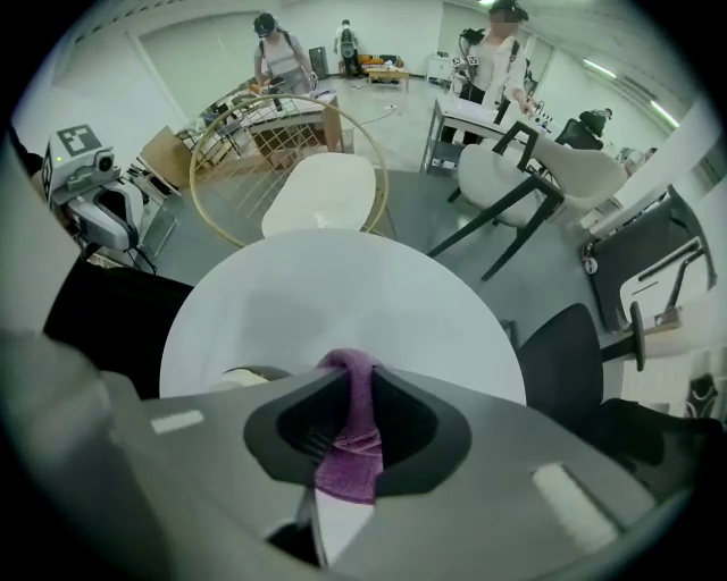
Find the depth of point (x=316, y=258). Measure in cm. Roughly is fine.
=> 20
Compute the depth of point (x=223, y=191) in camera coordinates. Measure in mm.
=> 1215
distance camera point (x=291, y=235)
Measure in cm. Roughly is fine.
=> 21
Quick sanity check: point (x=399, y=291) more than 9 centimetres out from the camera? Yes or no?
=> yes
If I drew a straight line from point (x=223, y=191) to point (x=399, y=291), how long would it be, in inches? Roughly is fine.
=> 75
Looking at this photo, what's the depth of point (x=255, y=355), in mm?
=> 168
